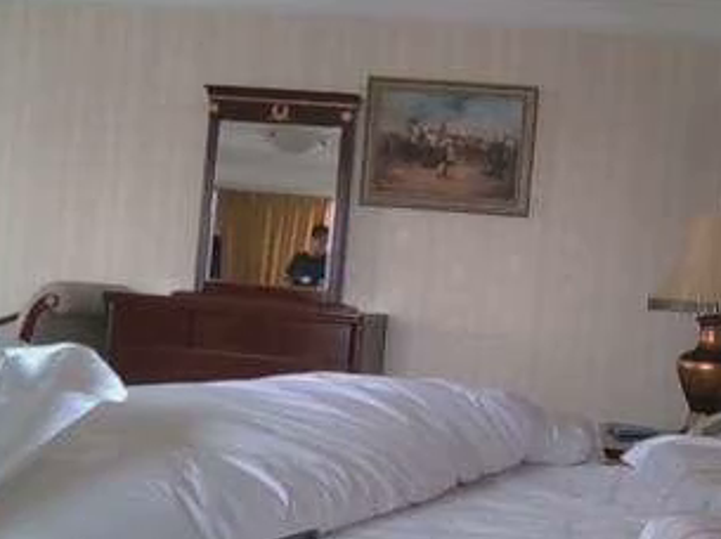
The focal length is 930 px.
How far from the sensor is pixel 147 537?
106.7 cm

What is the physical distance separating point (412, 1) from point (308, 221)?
111.7cm

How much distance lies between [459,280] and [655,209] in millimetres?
941

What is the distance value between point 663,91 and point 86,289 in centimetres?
263.8

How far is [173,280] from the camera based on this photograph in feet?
14.98

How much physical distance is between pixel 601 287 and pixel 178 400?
9.928 ft

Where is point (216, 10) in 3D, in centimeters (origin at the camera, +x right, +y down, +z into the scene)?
(-65.8, -120.9, 458.1)

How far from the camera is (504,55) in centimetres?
424.0

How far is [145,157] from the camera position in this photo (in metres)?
4.63

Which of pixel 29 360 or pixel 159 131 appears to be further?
pixel 159 131

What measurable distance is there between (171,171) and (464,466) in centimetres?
315.3

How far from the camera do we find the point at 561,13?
418.7 centimetres

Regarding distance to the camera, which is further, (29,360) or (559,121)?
(559,121)

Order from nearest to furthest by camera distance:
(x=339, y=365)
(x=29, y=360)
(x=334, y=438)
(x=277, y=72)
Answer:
(x=29, y=360) → (x=334, y=438) → (x=339, y=365) → (x=277, y=72)

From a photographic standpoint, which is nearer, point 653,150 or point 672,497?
point 672,497

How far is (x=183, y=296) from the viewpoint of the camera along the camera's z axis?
13.343 feet

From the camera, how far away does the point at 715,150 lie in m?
3.99

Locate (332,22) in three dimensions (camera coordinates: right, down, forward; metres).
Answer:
(-0.117, -1.139, 4.441)

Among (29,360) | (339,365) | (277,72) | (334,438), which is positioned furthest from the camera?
(277,72)

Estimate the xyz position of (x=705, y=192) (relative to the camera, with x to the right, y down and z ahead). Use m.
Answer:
(1.532, -0.347, 3.985)

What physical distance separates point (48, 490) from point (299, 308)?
9.636ft

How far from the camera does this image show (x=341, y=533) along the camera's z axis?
4.825ft

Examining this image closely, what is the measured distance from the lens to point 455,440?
67.89 inches
